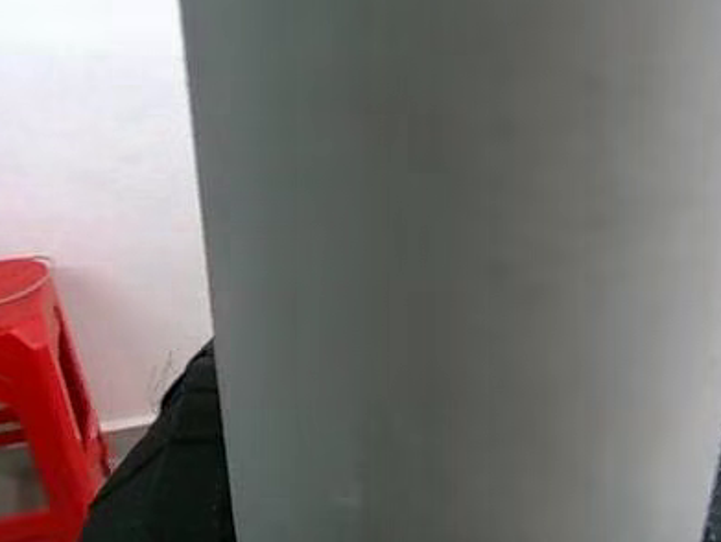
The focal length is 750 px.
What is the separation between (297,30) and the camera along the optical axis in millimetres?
45

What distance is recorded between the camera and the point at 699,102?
0.04 meters

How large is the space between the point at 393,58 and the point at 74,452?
111.1 cm

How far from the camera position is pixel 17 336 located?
0.95 meters

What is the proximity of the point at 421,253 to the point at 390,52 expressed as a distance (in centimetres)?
1.2

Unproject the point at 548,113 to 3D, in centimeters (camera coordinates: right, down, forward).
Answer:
(1.1, -0.9, 4.3)

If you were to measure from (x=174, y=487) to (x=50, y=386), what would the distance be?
100.3 cm

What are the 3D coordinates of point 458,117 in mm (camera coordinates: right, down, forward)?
(6, -9, 44)

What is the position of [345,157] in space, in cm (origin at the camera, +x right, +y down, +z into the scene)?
(-0.1, -0.7, 4.6)

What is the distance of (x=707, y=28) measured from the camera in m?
0.04

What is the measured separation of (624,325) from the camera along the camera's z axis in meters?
0.05

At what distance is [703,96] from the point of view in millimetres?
45

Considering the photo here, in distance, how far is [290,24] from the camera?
45 millimetres

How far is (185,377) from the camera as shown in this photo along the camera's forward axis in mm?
82

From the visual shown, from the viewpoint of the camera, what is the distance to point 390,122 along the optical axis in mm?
45
